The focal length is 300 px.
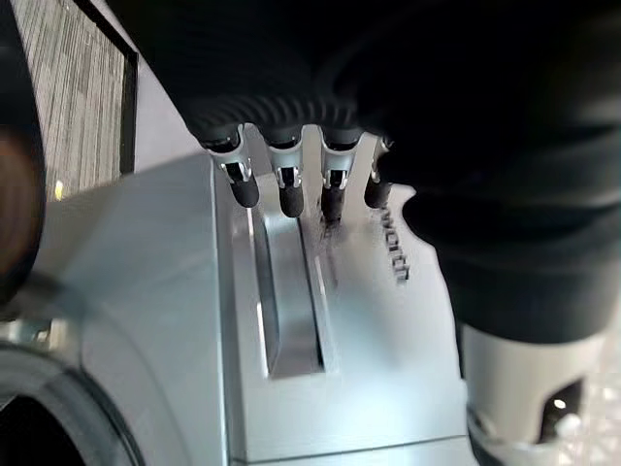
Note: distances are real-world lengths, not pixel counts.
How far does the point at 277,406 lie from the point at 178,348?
0.079 metres

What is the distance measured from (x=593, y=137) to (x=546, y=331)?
3.7 centimetres

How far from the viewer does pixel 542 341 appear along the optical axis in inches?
2.45

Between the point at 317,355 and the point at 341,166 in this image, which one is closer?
the point at 341,166

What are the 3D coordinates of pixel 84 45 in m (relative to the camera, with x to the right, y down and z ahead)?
(-0.658, -0.587, 0.865)

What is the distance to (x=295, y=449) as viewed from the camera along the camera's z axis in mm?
173

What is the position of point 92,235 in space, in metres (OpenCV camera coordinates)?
(-0.182, -0.013, 0.250)

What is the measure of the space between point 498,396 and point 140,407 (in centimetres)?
21.8

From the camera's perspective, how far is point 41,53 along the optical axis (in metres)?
0.731

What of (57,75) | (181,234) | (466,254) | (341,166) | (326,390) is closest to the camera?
(466,254)

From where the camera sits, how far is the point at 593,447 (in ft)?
0.603

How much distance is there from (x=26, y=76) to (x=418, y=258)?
218 millimetres

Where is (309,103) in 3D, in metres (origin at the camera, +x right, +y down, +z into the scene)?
(-0.002, -0.033, 0.069)

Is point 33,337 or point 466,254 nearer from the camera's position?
point 466,254

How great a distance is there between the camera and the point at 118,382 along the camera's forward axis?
0.212 metres

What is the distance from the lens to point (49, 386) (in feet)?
0.738

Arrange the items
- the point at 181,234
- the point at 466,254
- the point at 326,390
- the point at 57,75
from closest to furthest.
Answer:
the point at 466,254, the point at 326,390, the point at 181,234, the point at 57,75

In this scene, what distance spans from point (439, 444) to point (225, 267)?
16.6cm

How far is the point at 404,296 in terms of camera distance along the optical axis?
7.37 inches

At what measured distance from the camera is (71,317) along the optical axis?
0.235 meters

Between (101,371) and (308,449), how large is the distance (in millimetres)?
157

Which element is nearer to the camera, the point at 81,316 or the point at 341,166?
the point at 341,166

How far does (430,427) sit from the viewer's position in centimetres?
16.7
